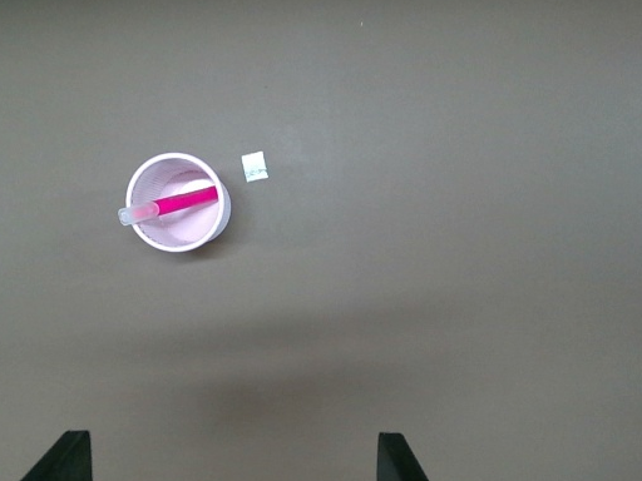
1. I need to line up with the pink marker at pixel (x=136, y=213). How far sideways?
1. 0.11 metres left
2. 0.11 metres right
1.
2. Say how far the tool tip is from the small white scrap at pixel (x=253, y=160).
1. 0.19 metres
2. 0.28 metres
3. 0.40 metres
3.
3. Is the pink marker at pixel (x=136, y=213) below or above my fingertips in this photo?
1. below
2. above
2.
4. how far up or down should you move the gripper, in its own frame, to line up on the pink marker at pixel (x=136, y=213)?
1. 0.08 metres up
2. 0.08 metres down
1.
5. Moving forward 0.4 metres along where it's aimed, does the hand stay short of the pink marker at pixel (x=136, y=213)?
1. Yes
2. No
2.
